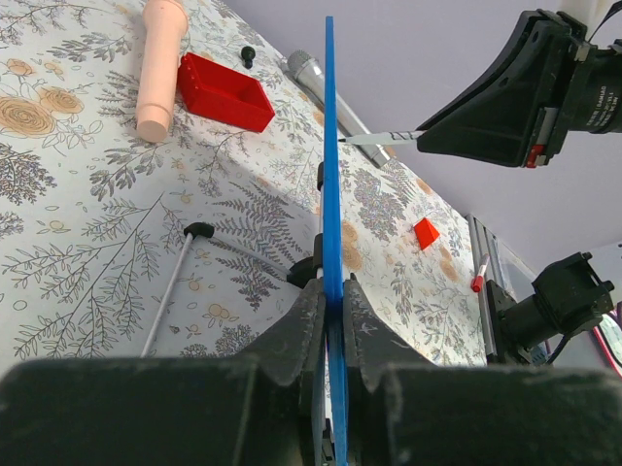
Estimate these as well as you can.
Prompt: For this image, is the spot at [448, 97] less than 30 cm away from the camera? Answer yes or no.
Response: No

Prompt: In this picture, how far from the camera is the spot at [364, 57]? No need to be exact. Tell me briefly.
Response: Approximately 74 cm.

Prompt: Please tell me the depth of the spot at [470, 216] as seen from the camera. No need to be exact. Answer in a sentence.
Response: It's about 84 cm away.

Prompt: What's the range from the camera to the spot at [120, 48]? No need to be exact. Tell me briefly.
Response: Roughly 45 cm.

Prompt: Need depth of the spot at [173, 77] from the camera. No need to be exact. Answer in a sentence.
Response: It's 43 cm away.

Prompt: Has the spot at [376, 285] got more than 100 cm of space between it and the camera? Answer yes or no.
Response: No

Prompt: Depth estimate for the spot at [157, 28], please. No need to be exact. Tell me briefly.
Response: 45 cm, roughly.

